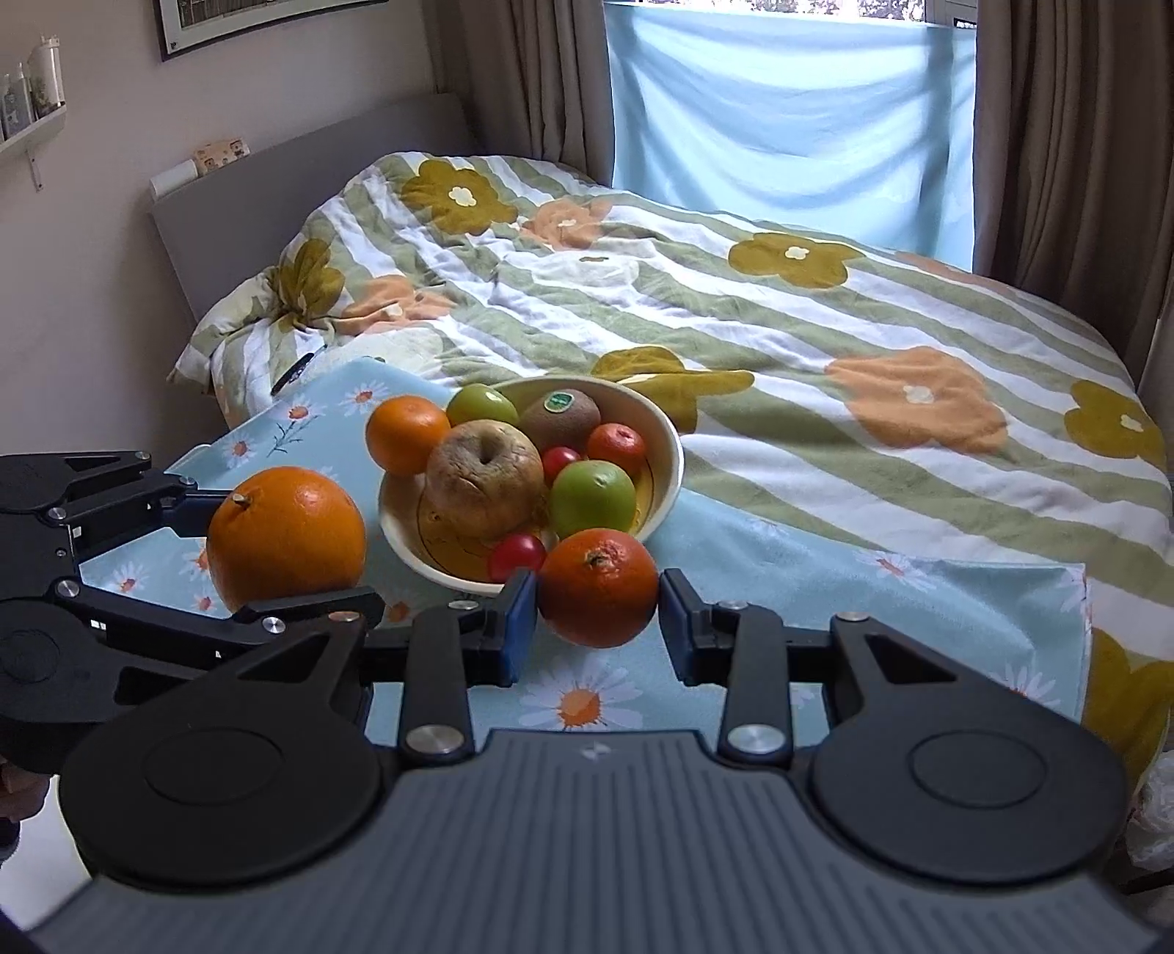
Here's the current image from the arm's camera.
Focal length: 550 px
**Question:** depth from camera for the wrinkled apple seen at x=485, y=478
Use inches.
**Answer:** 12.1 in

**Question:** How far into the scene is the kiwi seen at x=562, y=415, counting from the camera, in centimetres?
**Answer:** 37.9 cm

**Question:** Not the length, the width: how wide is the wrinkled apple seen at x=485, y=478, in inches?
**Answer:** 2.9 in

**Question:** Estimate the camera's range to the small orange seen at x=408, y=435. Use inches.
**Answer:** 13.3 in

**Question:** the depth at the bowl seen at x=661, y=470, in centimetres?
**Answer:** 35.5 cm

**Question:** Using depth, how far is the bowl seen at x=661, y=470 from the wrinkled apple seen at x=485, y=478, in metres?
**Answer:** 0.116 m

